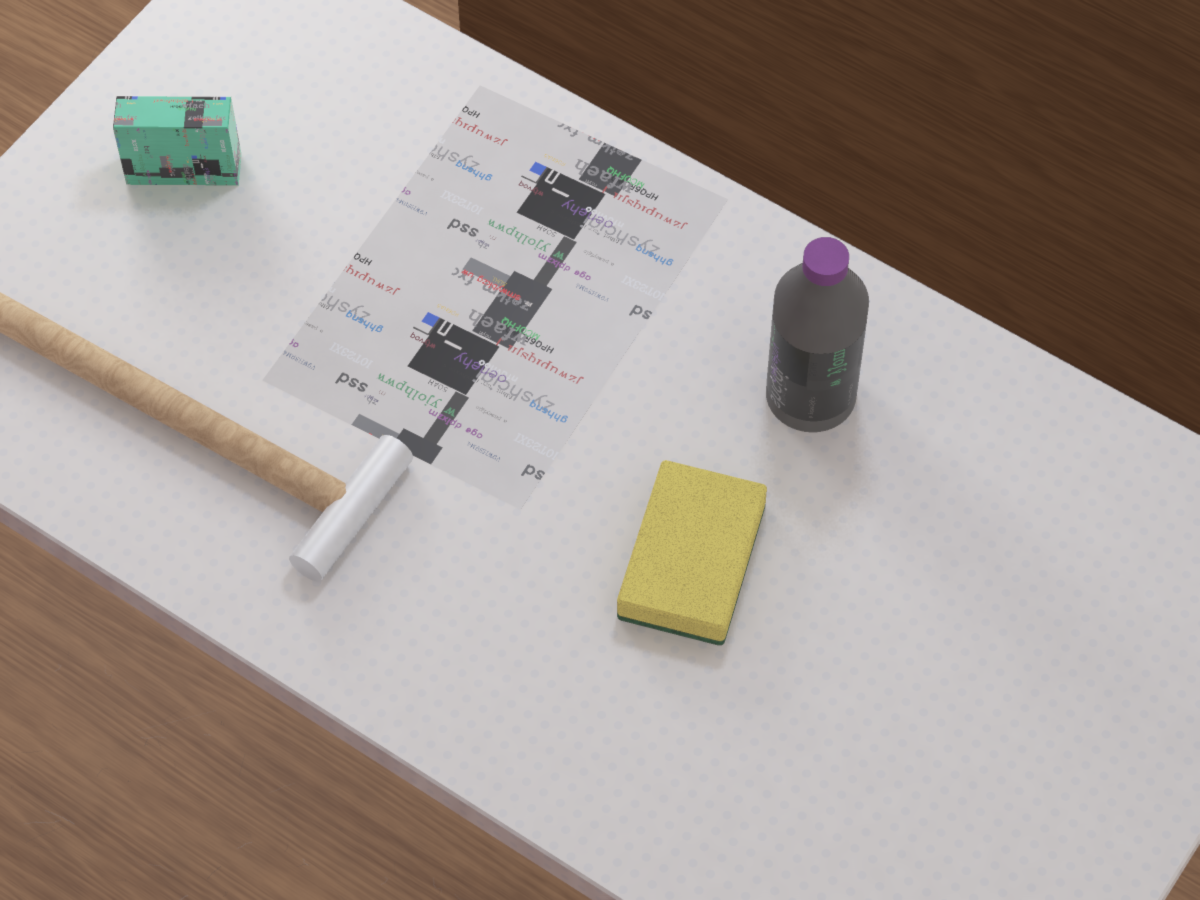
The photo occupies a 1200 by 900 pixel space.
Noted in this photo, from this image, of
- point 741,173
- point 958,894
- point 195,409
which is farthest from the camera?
point 741,173

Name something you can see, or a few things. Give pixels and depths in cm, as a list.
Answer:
- bottle [817, 339]: 196.1 cm
- sponge [692, 552]: 198.5 cm

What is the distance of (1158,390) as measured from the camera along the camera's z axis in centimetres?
256.5

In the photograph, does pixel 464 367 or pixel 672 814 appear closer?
pixel 672 814

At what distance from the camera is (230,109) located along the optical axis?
2.12m

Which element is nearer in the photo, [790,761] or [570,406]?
[790,761]

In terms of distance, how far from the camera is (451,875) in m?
2.69

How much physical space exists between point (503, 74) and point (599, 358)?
26.1 cm

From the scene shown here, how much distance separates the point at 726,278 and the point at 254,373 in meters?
0.34

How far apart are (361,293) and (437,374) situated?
0.289 feet

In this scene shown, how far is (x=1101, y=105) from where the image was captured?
2317mm

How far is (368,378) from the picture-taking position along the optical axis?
208.7 cm

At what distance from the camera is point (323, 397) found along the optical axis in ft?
6.82

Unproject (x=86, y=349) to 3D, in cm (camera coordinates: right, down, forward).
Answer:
(-35.7, -7.0, 207.0)

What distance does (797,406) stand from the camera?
80.24 inches

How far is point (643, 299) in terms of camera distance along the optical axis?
2119 millimetres

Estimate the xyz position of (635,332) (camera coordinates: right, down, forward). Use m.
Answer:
(0.025, -0.083, 2.105)

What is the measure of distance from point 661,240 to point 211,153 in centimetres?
32.9
